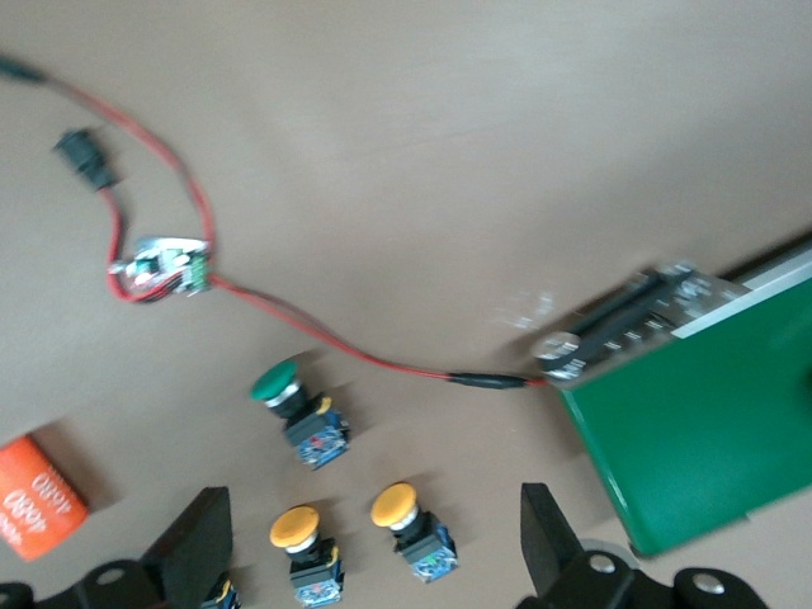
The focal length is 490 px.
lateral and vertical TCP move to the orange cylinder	26.2 cm left, then 10.1 cm down
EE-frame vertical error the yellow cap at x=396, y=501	10.7 cm down
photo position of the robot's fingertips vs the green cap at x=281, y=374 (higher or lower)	lower
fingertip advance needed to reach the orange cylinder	18.7 cm
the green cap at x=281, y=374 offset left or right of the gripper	8.2 cm left
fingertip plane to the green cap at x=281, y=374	18.7 cm
